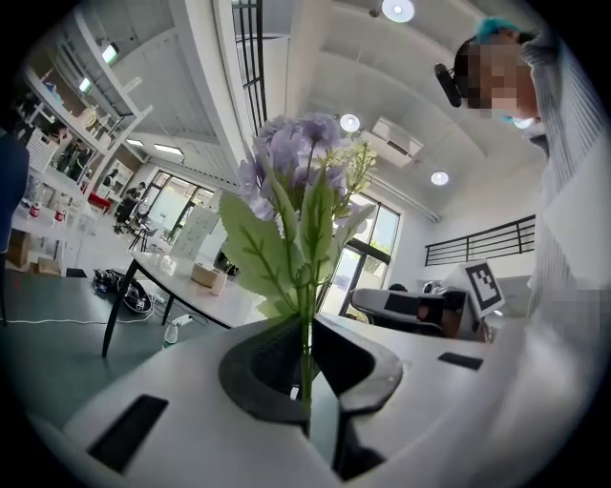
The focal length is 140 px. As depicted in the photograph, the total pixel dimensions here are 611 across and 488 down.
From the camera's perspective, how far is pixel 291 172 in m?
0.107

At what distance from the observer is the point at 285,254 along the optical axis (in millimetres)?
101

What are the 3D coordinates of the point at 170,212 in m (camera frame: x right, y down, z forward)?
(-4.525, -1.066, 3.803)

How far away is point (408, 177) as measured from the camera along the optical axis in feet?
14.058

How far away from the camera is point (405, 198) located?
435.5 cm

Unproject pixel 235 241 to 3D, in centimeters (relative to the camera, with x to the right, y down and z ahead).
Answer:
(-5.1, -0.1, 10.1)

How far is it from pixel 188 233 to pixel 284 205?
14.233 ft

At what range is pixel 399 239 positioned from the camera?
14.226 ft

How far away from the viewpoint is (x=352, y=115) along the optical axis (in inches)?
112.16

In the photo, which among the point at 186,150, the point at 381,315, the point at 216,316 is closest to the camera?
the point at 381,315

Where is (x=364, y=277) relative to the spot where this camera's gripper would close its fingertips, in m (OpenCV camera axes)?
(1.888, 1.039, 4.205)

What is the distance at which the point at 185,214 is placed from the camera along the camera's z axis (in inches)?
155.02

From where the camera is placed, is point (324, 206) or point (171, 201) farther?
point (171, 201)

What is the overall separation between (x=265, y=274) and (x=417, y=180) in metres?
6.221

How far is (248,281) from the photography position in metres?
0.103

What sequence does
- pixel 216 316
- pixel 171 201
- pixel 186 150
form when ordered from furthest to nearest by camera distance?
pixel 171 201 > pixel 186 150 > pixel 216 316

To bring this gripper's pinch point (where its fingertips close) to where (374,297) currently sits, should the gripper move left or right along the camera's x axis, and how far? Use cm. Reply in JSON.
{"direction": "right", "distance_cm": 7.5}

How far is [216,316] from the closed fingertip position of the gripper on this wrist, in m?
0.559

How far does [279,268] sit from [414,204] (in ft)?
19.637

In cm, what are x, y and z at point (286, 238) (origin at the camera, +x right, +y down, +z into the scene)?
(-1.2, -0.3, 10.0)

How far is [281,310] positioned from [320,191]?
0.093m

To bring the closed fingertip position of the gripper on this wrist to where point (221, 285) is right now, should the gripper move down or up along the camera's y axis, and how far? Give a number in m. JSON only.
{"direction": "down", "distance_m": 0.174}

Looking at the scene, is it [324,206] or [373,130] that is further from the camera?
[373,130]

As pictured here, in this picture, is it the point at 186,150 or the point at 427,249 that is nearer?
the point at 186,150

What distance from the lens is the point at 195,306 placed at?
467 millimetres

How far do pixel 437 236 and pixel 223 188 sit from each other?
739.6 centimetres

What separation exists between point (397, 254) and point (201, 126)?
19.840 feet
